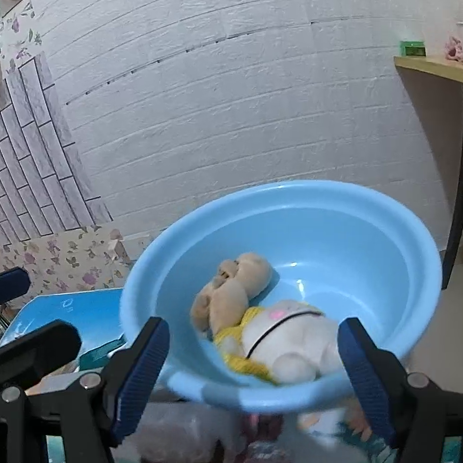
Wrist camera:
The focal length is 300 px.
In reality, the tan plush toy seen at [221, 305] is 1.6 in wide.
Going straight from the light blue basin seen at [344, 249] to the tan plush toy seen at [221, 305] covers 5.4 in.
Relative to the camera, the light blue basin sits at a depth of 11.7 in.
From where the picture was taken, the tan plush toy seen at [221, 305] is about 10.2 in away.
